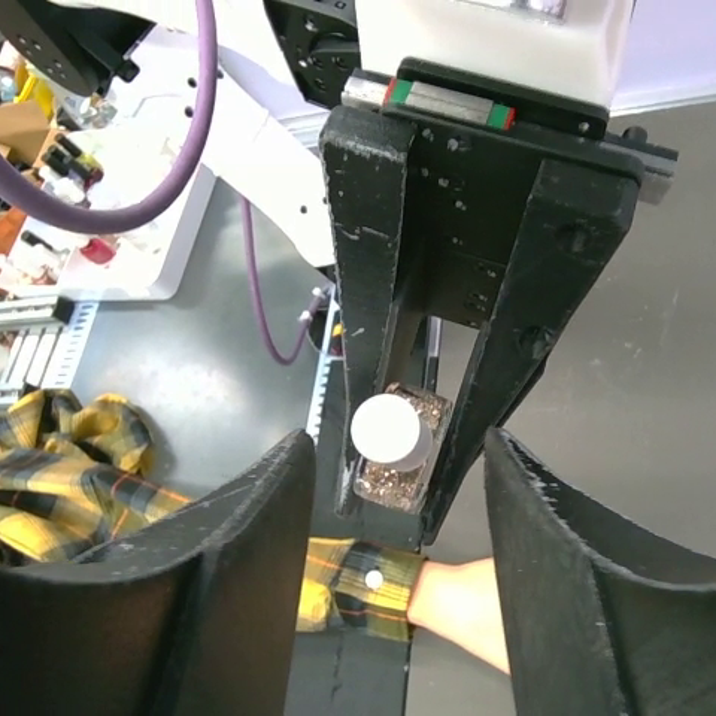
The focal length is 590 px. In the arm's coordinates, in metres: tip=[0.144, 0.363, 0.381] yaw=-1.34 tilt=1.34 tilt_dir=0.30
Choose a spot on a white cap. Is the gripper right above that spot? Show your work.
White cap: at (393, 439)
Going straight down, the gripper lands at: (400, 442)
Error right in the image ≈ 0.004 m
Error up in the image ≈ -0.006 m
Image right, in the arm's axes = (cos(yaw), sin(yaw)) = (cos(-1.34), sin(-1.34)) = (0.229, -0.973)
Image up, in the arm's axes = (-sin(yaw), cos(yaw)) = (0.973, 0.229)
Move = error right × image right + error up × image up = 0.004 × (0.229, -0.973) + (-0.006) × (0.973, 0.229) = (-0.005, -0.005) m
Target = tip + move = (0.144, 0.363) + (-0.005, -0.005) = (0.139, 0.358) m
Distance to move = √((-0.005)² + (-0.005)²) = 0.007 m
Lined up (within 0.02 m)? 0.007 < 0.02, so yes
